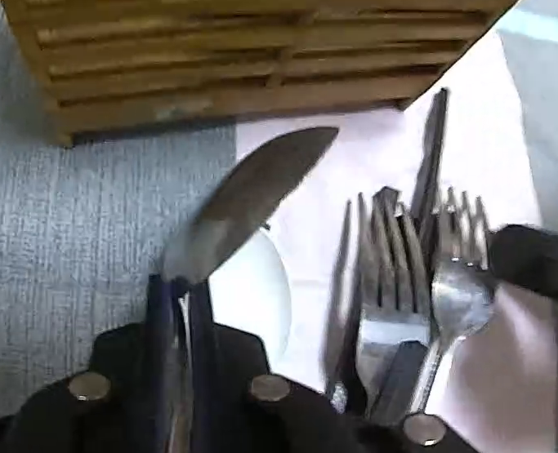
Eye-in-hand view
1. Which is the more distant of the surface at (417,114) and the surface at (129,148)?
the surface at (417,114)
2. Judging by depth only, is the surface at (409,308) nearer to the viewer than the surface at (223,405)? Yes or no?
no
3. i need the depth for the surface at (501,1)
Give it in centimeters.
approximately 13.8 cm
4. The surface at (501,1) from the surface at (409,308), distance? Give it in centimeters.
approximately 10.7 cm
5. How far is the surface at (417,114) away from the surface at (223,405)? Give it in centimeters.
approximately 17.2 cm
